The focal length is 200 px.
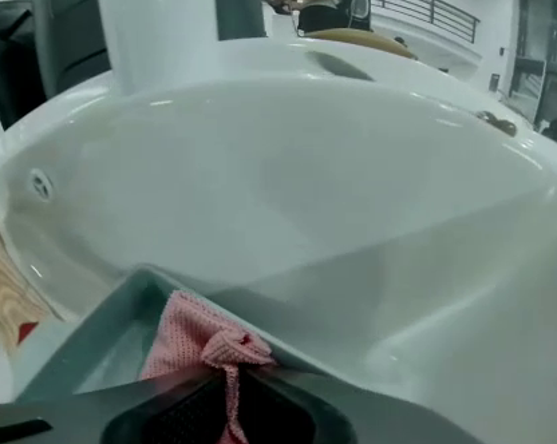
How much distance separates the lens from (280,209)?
0.258ft

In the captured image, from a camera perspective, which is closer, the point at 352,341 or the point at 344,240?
the point at 344,240

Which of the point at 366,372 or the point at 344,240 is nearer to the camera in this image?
the point at 344,240

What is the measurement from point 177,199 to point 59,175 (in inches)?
3.29

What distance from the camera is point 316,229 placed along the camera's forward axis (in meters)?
0.081

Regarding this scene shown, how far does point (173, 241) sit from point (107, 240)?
50 millimetres

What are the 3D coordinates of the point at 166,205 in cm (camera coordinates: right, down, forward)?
(-4.9, -0.9, 8.2)

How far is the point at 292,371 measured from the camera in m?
0.084

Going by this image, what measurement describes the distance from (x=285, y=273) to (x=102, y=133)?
10.7 centimetres

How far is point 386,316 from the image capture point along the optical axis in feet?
0.322

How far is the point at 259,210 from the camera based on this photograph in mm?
80

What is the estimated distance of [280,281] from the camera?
0.312 ft

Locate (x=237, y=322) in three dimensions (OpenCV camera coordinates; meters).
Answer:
(-0.020, 0.053, 0.095)

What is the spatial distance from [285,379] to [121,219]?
0.378ft

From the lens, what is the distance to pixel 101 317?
2.90 inches

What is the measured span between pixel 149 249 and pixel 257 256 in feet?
0.199

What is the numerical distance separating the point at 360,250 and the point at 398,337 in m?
0.070

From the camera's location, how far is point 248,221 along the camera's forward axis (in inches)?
3.24

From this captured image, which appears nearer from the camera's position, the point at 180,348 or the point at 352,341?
the point at 180,348

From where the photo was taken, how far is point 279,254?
0.088 meters

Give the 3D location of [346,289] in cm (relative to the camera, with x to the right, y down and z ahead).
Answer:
(3.3, 3.1, 9.3)
